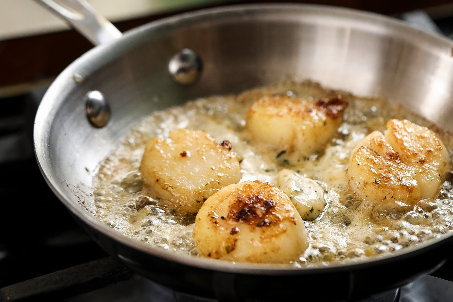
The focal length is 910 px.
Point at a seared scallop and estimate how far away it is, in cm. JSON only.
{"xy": [250, 225], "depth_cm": 32.7}
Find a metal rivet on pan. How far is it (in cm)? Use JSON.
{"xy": [185, 67], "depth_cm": 43.7}
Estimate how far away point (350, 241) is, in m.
0.347
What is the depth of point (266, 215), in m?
0.330
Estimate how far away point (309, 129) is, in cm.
39.6
